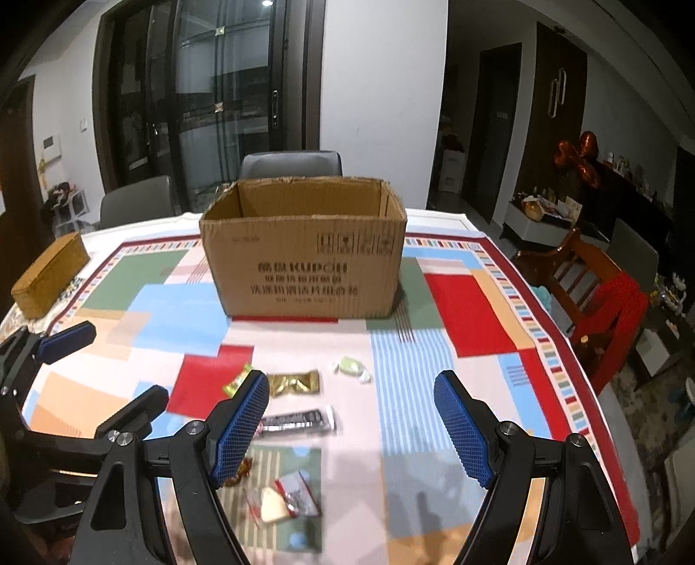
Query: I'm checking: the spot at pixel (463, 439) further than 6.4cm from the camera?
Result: Yes
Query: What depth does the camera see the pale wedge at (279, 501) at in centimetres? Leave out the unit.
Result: 17.4
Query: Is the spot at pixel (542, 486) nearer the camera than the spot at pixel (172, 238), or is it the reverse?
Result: spot at pixel (542, 486)
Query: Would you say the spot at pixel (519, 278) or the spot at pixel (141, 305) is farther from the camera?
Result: spot at pixel (519, 278)
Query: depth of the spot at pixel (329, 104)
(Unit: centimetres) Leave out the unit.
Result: 103.6
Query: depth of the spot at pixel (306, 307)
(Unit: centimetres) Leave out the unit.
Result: 34.3
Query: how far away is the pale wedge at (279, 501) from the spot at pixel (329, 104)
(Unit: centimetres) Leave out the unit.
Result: 140.2
